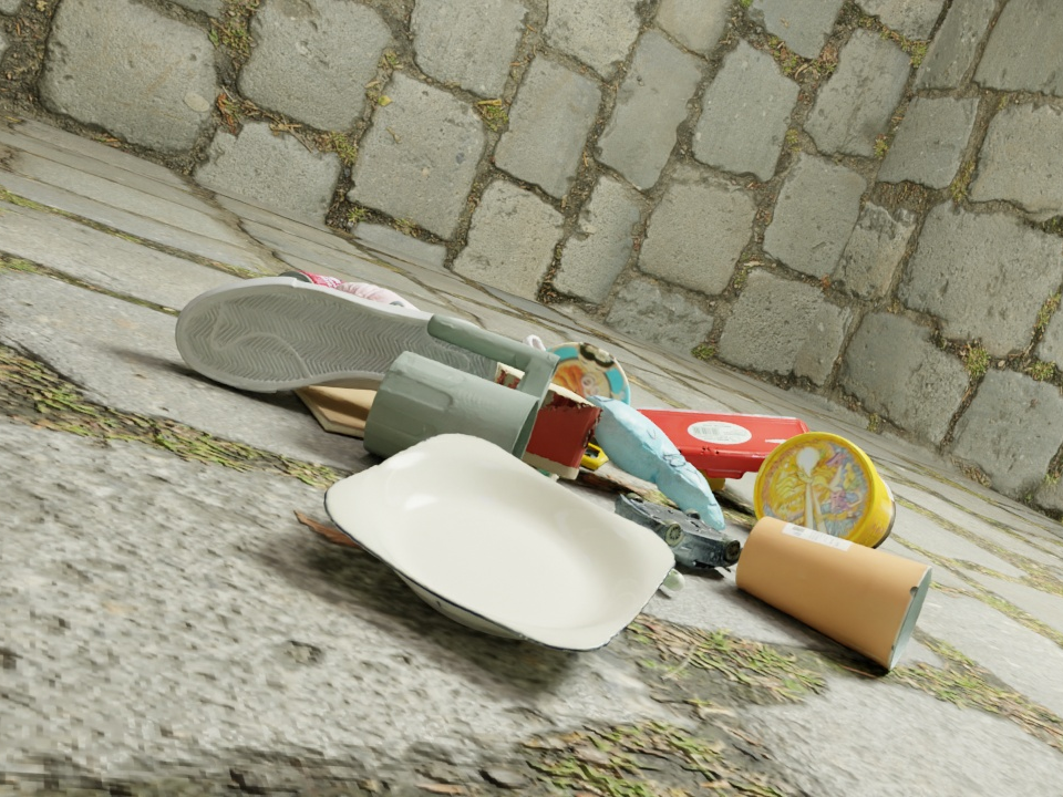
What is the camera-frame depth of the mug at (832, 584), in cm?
73.5
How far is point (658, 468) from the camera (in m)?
0.89
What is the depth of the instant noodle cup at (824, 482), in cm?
99.3
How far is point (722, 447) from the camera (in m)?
1.07
